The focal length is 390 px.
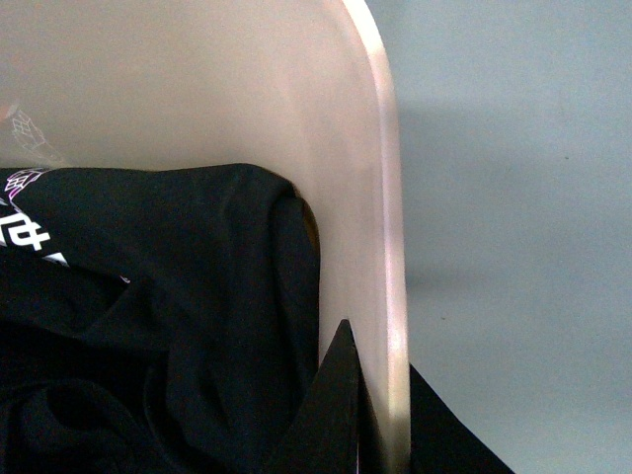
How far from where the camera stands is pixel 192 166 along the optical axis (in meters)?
0.221

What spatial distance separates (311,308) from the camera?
0.199 m

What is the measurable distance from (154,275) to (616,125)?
36.8cm

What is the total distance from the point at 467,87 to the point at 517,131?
54 mm

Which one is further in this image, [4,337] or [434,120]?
[434,120]

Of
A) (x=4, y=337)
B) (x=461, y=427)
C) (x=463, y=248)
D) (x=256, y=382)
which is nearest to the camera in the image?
(x=461, y=427)

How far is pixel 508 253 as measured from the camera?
30.1 cm

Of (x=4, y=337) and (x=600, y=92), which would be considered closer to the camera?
(x=4, y=337)

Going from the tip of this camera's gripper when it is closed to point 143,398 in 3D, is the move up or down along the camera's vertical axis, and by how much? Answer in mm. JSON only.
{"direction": "down", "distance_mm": 67}

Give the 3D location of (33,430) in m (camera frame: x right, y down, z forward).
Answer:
(-0.144, 0.095, 0.197)

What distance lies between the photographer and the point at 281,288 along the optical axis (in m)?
0.202

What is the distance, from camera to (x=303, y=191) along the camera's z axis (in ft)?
0.642

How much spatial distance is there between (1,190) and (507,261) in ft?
1.109

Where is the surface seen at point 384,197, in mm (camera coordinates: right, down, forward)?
(12, -8, 69)

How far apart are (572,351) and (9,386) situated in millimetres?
365

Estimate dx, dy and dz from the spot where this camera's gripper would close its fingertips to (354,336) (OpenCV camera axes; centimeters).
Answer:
(0.1, -0.1, -1.0)

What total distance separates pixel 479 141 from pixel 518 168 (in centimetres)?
3.8

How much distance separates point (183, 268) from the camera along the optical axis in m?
0.210

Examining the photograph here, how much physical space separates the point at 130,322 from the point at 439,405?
8.42 inches

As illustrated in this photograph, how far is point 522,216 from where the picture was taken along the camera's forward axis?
1.003 feet

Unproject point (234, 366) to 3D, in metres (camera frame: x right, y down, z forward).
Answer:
(-0.041, 0.062, 0.195)

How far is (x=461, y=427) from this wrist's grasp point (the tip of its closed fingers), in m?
0.041

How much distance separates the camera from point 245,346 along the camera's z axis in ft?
0.641

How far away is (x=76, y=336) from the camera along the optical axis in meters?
0.228

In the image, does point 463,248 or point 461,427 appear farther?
point 463,248

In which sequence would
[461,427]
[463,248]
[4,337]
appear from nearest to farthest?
1. [461,427]
2. [4,337]
3. [463,248]

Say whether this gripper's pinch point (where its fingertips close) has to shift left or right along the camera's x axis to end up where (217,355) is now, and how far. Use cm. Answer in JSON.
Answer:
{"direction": "left", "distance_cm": 5.8}
